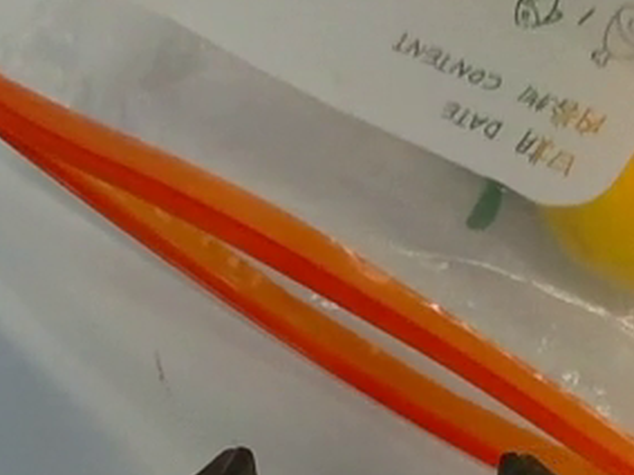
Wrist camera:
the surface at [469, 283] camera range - 239mm
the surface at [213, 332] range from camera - 254mm
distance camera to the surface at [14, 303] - 274mm
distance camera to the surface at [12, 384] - 266mm
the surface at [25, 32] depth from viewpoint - 302mm
